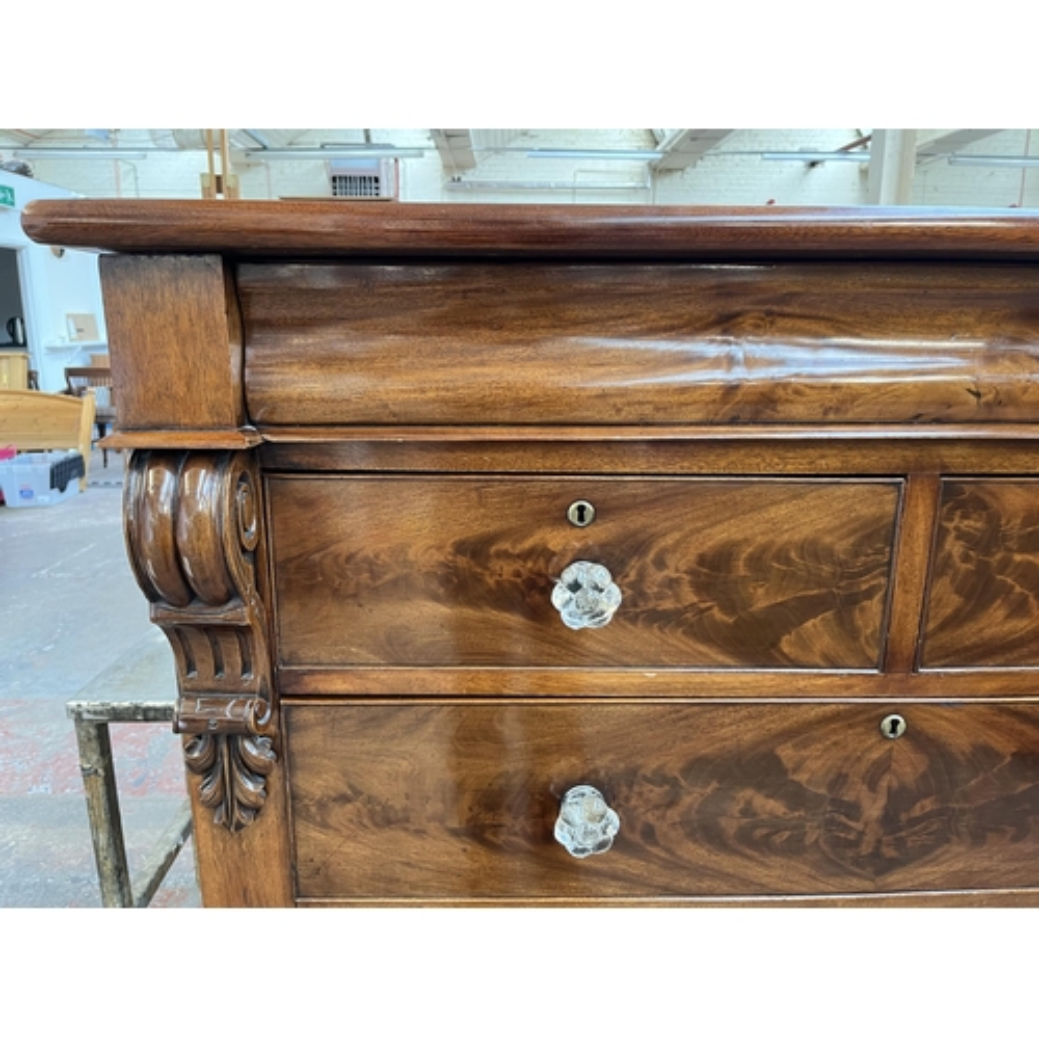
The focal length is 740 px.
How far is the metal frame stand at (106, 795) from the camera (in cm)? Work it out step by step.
Edges: (112, 702), (146, 907)
Physical size ≈ 28.8 cm
Size in pixels = √((146 - 112)² + (907 - 702)²) = 208 px
Distance from the camera = focal length × physical size / size in pixels = 740 × 28.8 / 208 = 102.5 cm
